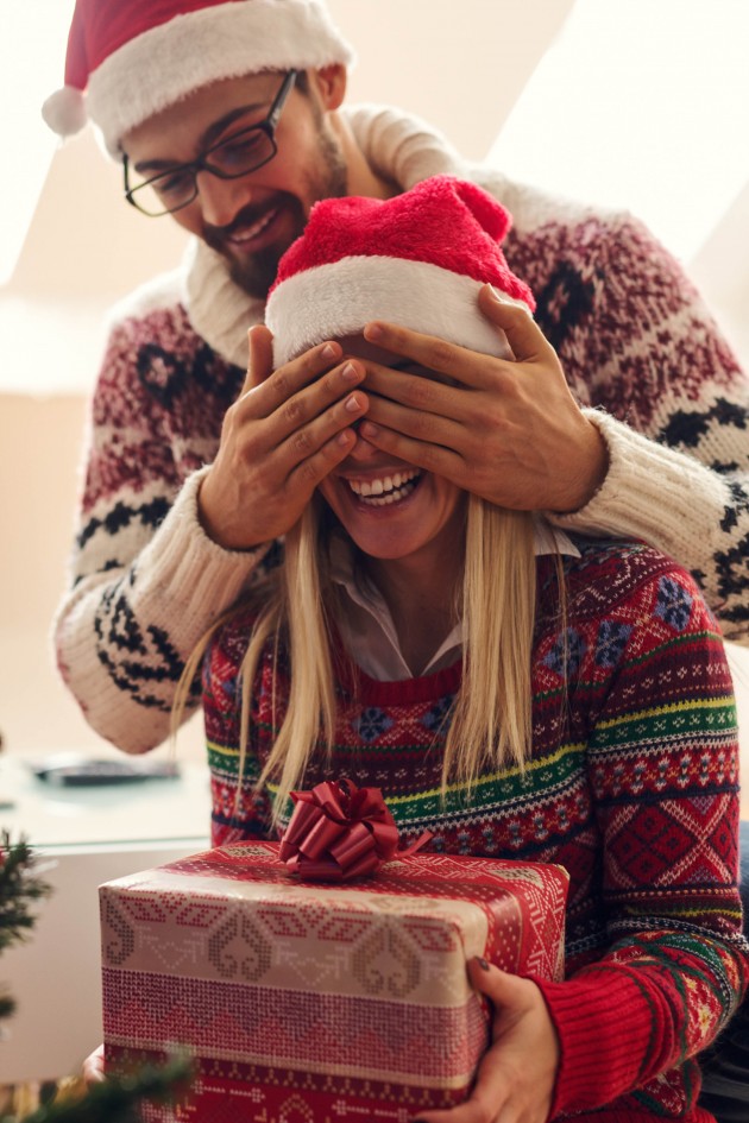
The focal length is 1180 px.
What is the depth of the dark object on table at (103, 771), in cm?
212.3
